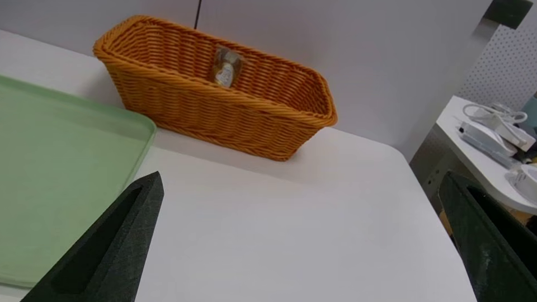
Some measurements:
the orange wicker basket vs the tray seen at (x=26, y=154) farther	orange wicker basket
